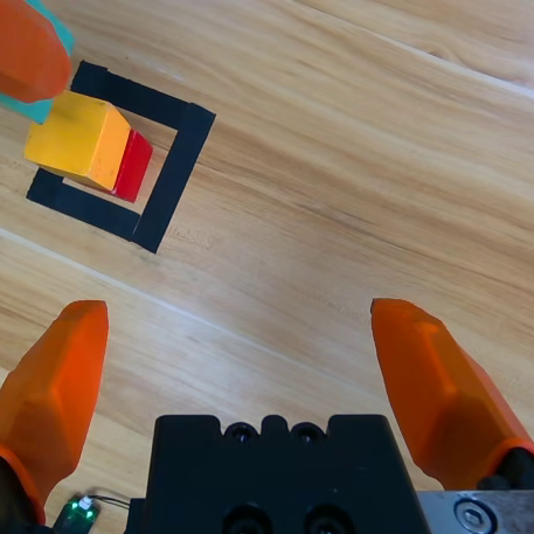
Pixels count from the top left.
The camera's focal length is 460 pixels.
Suppose a robot must pull the rectangular block @ [137, 154], not push it, so it ends up further off-centre in the image. Which side of the rectangular block @ [137, 154] should the gripper hold, left or right?
1: right
2: left
2: left
Would the test x < width / 2 evaluate to true for the rectangular block @ [137, 154]?
1: yes
2: no
1: yes
To tow the yellow cube @ [80, 140] further from the centre of the photo, which side of it should the rope be tied to, right or left?
1: right
2: left
2: left
If the robot shifts sideways to the camera's left, does it go toward or away from the yellow cube @ [80, 140]?
1: away from
2: toward
2: toward
